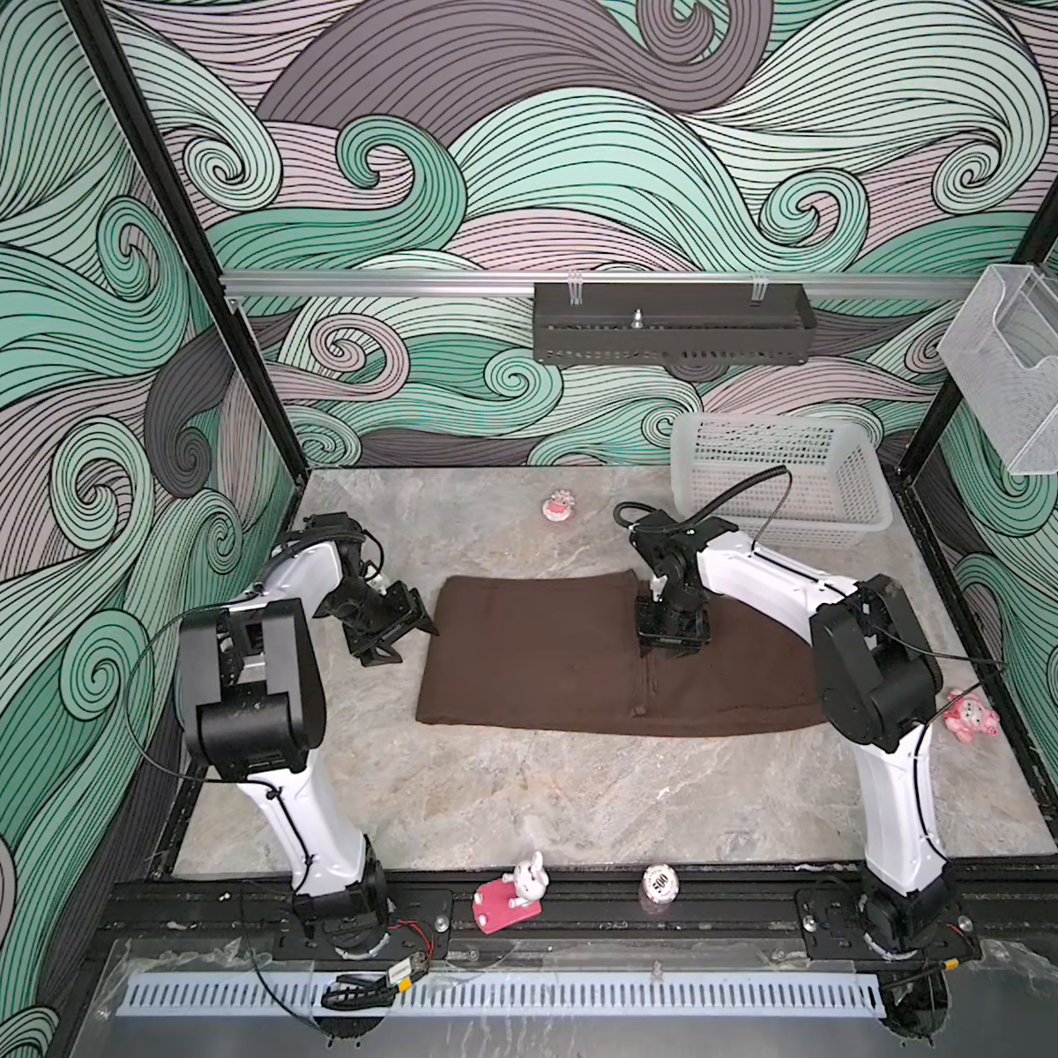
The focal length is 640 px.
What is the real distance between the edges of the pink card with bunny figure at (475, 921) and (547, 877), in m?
0.123
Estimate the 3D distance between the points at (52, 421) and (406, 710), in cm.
55.2
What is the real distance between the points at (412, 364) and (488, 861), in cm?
79.0
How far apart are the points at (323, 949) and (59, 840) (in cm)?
31.0
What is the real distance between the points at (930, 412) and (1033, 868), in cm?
74.6
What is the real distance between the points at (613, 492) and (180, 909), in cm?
87.8
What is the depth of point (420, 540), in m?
1.142
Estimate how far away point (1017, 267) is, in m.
0.941
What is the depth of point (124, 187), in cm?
81.2
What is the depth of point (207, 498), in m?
0.985
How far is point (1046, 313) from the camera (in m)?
0.899
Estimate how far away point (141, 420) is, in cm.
83.7
